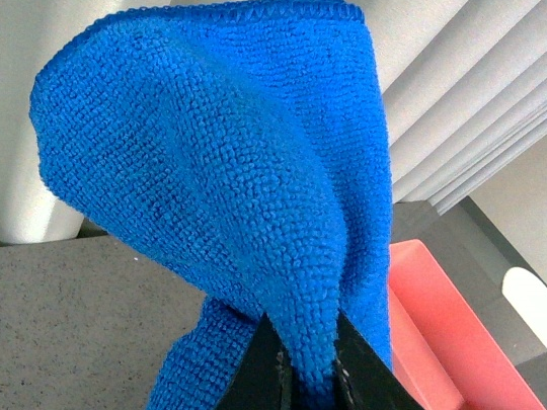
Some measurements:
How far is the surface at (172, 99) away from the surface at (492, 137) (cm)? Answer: Roughly 91.6cm
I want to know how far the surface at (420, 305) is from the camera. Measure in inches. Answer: Roughly 28.1in
